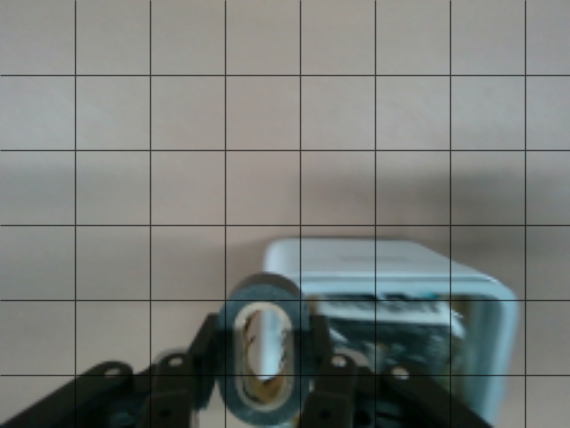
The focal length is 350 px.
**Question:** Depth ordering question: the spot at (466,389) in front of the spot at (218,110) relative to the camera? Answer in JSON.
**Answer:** {"result": true}

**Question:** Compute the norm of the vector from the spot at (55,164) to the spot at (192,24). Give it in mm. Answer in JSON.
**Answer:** {"result_mm": 157}

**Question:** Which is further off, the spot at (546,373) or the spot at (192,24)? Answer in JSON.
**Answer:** {"result": "spot at (546,373)"}

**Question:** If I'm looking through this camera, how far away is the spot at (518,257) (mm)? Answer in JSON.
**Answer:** {"result_mm": 333}

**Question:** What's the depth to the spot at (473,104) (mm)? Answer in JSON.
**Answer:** {"result_mm": 300}

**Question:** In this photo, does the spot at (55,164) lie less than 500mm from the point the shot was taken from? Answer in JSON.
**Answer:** {"result": true}

